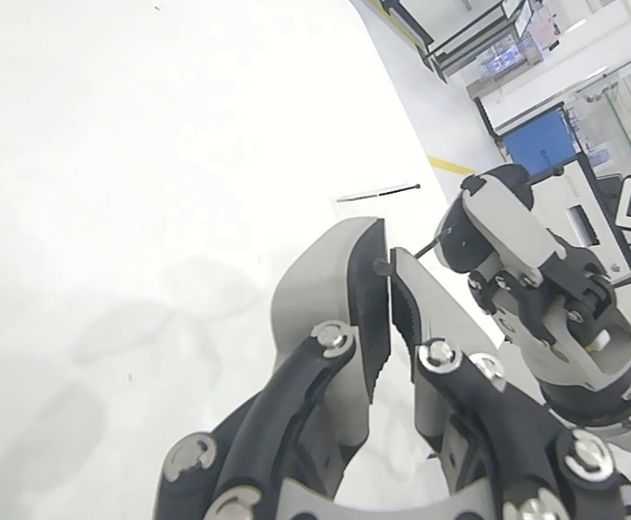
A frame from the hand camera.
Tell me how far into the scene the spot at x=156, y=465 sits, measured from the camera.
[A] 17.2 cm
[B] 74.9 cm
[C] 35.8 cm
[A] 17.2 cm
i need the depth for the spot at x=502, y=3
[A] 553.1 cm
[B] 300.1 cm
[B] 300.1 cm
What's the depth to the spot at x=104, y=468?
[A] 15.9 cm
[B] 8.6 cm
[A] 15.9 cm
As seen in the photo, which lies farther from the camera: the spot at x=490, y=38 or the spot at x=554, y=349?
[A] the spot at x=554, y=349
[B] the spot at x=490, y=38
[B] the spot at x=490, y=38
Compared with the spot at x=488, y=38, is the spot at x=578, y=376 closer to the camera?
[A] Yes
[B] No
[A] Yes
